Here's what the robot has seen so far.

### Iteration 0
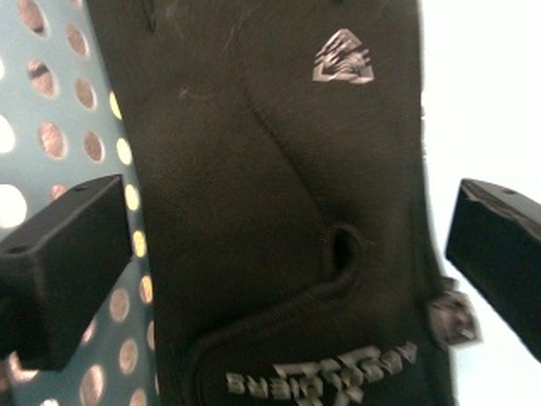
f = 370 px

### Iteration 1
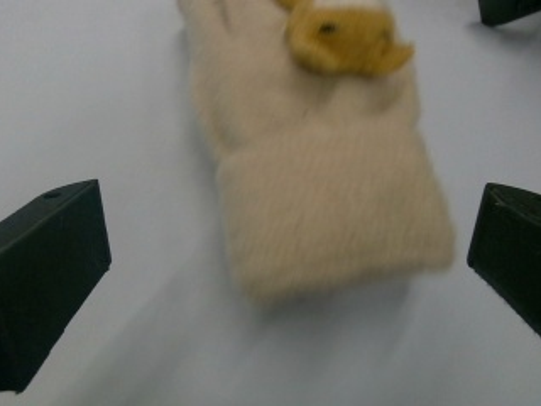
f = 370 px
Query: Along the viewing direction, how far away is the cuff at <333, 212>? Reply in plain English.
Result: Around 118 mm.
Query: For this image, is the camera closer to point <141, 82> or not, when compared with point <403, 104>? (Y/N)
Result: N.
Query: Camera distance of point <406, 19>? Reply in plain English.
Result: Its depth is about 223 mm.
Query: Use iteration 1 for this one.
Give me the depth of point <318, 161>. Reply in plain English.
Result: I'd say 125 mm.
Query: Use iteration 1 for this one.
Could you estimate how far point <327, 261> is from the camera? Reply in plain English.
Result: 114 mm from the camera.
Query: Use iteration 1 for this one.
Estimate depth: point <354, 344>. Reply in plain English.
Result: 143 mm or so.
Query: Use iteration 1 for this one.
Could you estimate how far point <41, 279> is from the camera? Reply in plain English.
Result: Estimated at 63 mm.
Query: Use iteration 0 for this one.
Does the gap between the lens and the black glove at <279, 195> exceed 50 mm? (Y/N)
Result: Y.
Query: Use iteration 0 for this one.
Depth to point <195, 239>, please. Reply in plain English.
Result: 96 mm from the camera.
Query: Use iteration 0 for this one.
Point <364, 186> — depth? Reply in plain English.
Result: I'd say 92 mm.
